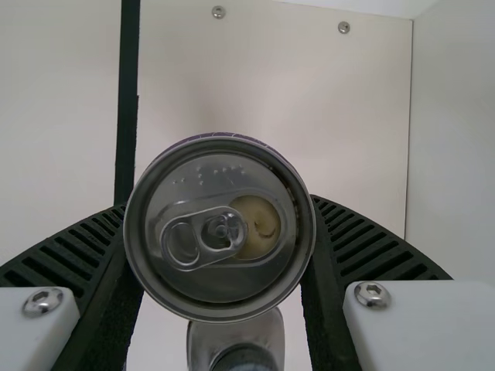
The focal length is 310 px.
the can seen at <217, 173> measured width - 5.4 cm
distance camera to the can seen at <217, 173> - 8.9 cm
